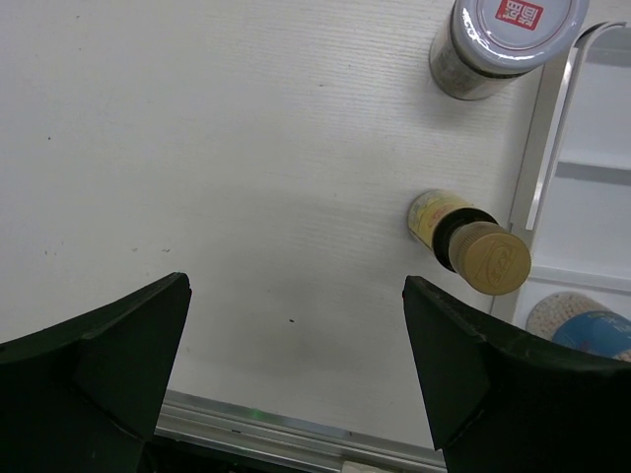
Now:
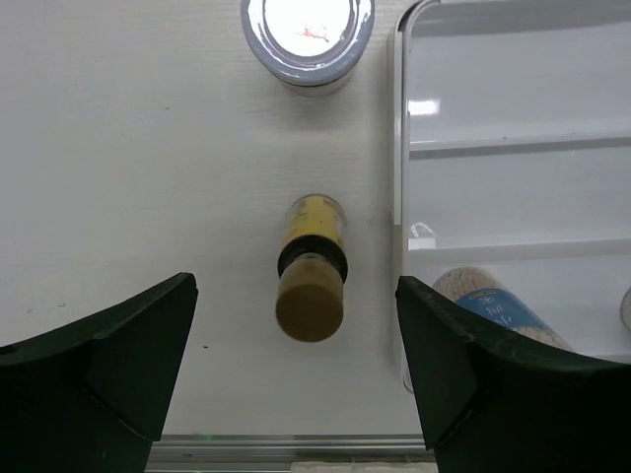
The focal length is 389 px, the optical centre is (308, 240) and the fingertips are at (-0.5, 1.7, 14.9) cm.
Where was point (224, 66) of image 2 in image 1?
[383, 57]
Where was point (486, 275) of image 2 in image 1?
[597, 303]
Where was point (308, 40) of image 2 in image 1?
[513, 30]
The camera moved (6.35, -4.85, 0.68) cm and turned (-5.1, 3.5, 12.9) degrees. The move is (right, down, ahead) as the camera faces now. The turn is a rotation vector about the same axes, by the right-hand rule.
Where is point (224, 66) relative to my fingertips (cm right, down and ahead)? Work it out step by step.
In image 1: (383, 57)
Lens distortion: small
Corrected for the turn = (383, 57) rotated by (5.1, -3.5, -12.9) degrees = (314, 4)
Shift in x = 314 − 224 = 90 px
Pixels from centre = 314 − 308 = 6 px
Depth = (focal length × move right − pixels from centre × move ahead) ÷ shift = (389 × 6.35 − 6 × 0.68) ÷ 90 = (2470.15 − 4.08) ÷ 90 = 2466.07 ÷ 90 = 27.4 cm
Right of the camera ≈ -6.0 cm
Down from the camera ≈ -12.4 cm
From the fingertips = (right, down, depth) − fingertips = (-6.0, -12.4, 27.4) − (-0.5, 1.7, 14.9) = (-5.5, -14.1, 12.5) cm
Between the fingers? no
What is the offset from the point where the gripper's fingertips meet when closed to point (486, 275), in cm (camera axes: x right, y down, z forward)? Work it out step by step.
In image 1: (597, 303)
Lens distortion: small
Corrected for the turn = (597, 303) rotated by (5.1, -3.5, -12.9) degrees = (564, 206)
Shift in x = 564 − 486 = 78 px
Pixels from centre = 564 − 308 = 256 px
Depth = (focal length × move right − pixels from centre × move ahead) ÷ shift = (389 × 6.35 − 256 × 0.68) ÷ 78 = (2470.15 − 174.08) ÷ 78 = 2296.07 ÷ 78 = 29.4 cm
Right of the camera ≈ 13.7 cm
Down from the camera ≈ 2.7 cm
From the fingertips = (right, down, depth) − fingertips = (13.7, 2.7, 29.4) − (-0.5, 1.7, 14.9) = (14.2, 1.0, 14.5) cm
Between the fingers? no
